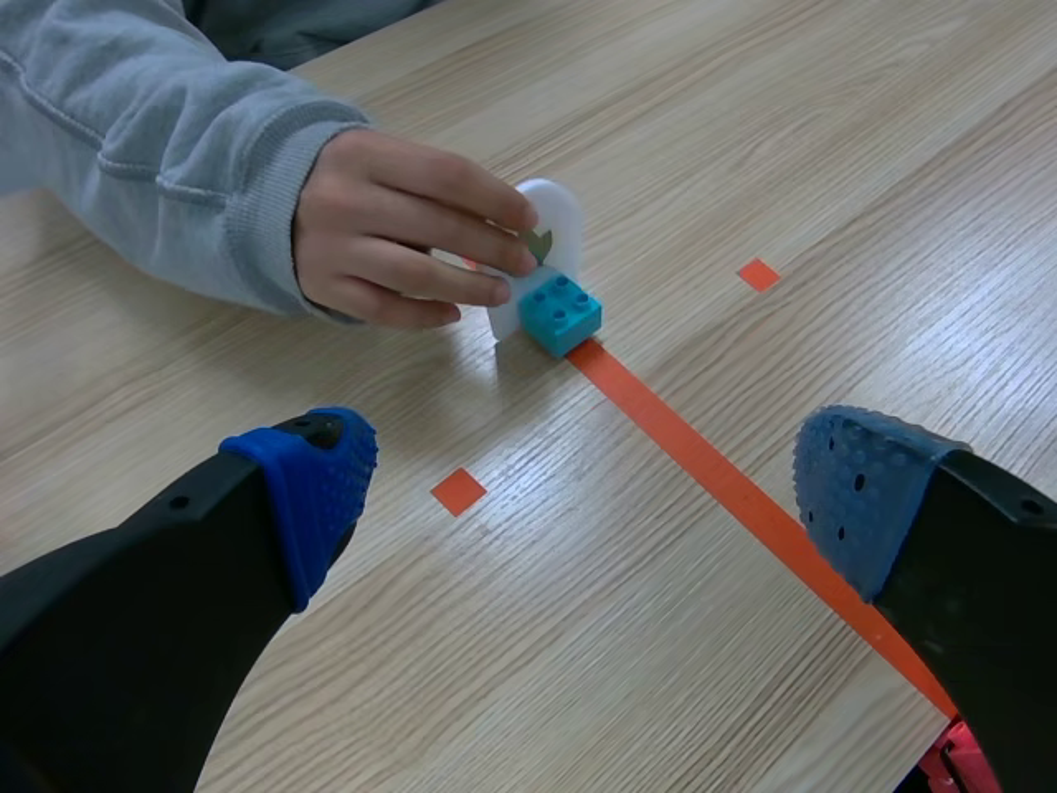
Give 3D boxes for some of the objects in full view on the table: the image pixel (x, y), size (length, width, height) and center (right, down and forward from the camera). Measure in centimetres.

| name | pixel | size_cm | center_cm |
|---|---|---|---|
| teal toy brick | [559, 314] | [3.5, 3.5, 2.6] | [1.7, -4.0, 35.6] |

